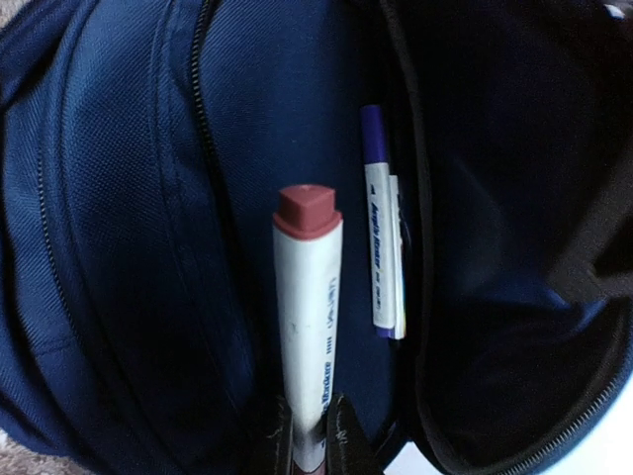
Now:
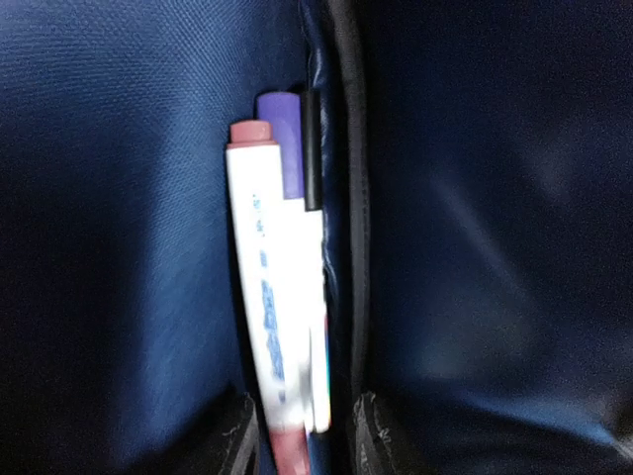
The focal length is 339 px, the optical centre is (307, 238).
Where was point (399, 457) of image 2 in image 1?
on the gripper
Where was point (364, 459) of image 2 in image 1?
on the gripper
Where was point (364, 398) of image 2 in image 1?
on the gripper
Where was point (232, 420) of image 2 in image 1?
on the gripper
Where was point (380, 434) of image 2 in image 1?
on the gripper
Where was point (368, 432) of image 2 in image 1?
on the gripper
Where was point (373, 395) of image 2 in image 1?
on the gripper
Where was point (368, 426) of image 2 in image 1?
on the gripper
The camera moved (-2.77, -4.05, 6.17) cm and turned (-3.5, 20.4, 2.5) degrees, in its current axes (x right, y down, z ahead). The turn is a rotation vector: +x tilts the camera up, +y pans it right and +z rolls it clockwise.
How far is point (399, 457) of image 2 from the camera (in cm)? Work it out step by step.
Match in image 1: it moves with the camera, so can't triangulate
Depth by eye ~ 6.1 cm
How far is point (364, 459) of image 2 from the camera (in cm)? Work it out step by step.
Match in image 1: it moves with the camera, so can't triangulate
Depth by eye ~ 8.1 cm
